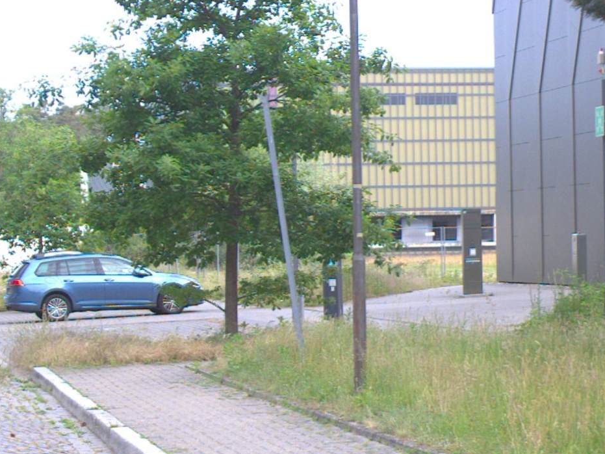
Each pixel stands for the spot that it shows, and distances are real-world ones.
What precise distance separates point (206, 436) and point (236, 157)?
11.3m

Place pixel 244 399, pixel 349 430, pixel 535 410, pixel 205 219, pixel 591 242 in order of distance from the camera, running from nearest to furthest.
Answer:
pixel 535 410 < pixel 349 430 < pixel 244 399 < pixel 205 219 < pixel 591 242

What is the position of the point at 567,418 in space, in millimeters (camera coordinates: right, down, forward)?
(1683, 1209, 14148)

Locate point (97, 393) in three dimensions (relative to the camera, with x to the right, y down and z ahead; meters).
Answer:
(-2.12, 1.71, 23.00)

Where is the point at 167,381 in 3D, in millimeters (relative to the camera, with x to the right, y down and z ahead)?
(-1473, 1679, 24314)

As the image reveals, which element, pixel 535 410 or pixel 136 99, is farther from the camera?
pixel 136 99

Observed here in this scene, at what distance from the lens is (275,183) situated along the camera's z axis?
27.9 metres

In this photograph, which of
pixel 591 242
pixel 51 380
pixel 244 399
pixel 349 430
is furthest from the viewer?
pixel 591 242

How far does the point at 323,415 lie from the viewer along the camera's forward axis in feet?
61.1

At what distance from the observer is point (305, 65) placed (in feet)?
95.7

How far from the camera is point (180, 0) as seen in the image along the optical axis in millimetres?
29306

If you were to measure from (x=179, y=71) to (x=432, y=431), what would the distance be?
1317cm

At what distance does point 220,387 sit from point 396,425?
6691 mm

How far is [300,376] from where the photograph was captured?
2029cm

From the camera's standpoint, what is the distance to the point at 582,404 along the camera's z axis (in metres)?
16.0

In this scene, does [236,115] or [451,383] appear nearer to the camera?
[451,383]

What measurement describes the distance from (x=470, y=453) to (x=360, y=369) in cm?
612

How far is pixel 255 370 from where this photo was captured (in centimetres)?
2318

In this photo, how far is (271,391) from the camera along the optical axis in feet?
69.5

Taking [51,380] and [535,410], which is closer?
[535,410]

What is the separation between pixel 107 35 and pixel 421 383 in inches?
462

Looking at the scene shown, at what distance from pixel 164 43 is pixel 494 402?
1359 centimetres

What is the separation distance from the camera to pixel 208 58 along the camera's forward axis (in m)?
28.9
